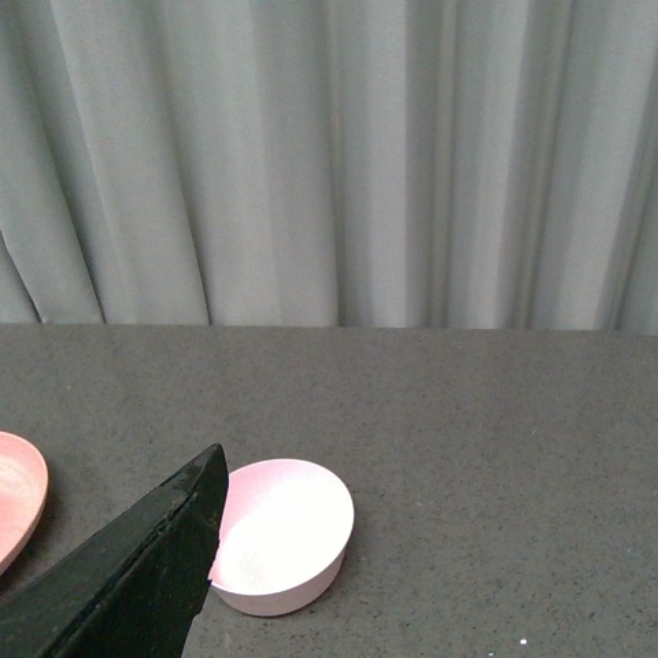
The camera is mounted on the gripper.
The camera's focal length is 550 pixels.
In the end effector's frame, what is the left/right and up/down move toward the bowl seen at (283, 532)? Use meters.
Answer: Left: 0.100 m / down: 0.290 m.
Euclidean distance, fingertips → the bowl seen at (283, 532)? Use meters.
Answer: About 0.381 m.
